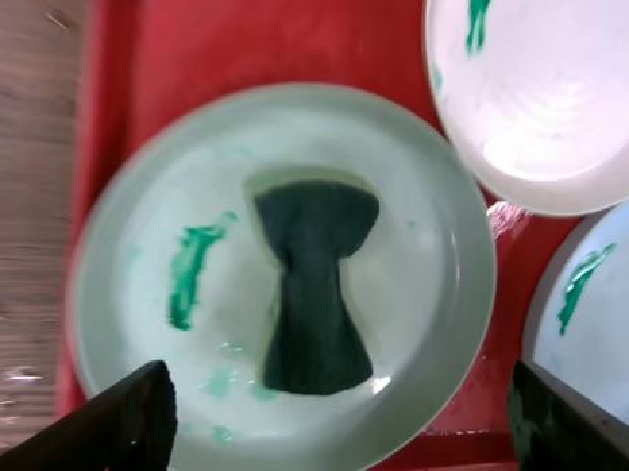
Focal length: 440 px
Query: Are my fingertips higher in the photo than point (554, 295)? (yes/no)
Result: No
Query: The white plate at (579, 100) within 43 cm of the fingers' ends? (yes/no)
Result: Yes
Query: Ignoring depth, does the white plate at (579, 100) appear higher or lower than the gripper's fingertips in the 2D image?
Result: Higher
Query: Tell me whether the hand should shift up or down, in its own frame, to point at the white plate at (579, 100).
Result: Up
